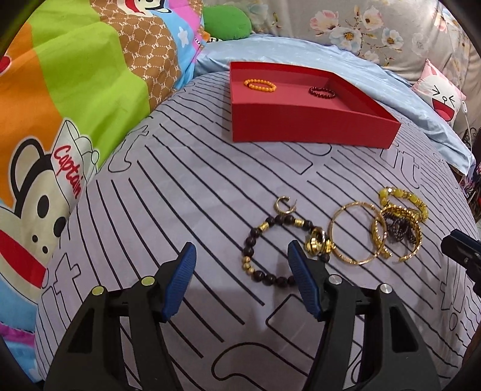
(1) The red tray at pixel column 316, row 127 is how far from the camera? In millimeters, please. Answer in a sentence.
Solution: It's roughly 189 millimeters from the lens.
(2) checking depth order, the striped bedsheet at pixel column 181, row 192 or the spot at pixel column 183, row 252 nearer the camera? Tell me briefly.
Solution: Going with the spot at pixel column 183, row 252.
(3) Between the striped bedsheet at pixel column 181, row 192 and the red tray at pixel column 316, row 127, what's the distance? In millimeters, please. Tell me briefly.
Solution: ~162 millimeters
(4) closer one? the spot at pixel column 371, row 258 / the spot at pixel column 124, row 163
Answer in a sentence.
Solution: The spot at pixel column 371, row 258 is the nearer one.
(5) Which is further into the scene, the spot at pixel column 356, row 243 or the spot at pixel column 168, row 342? Answer in a sentence.
Solution: The more distant is the spot at pixel column 356, row 243.
(6) What is the distance between the camera and the spot at pixel column 130, row 226? In millimeters, please. Tell me briefly.
Solution: Estimated at 140 millimeters.
(7) Find the depth of the spot at pixel column 197, row 129. In millimeters, please. Tell me briefly.
Solution: Approximately 223 millimeters.
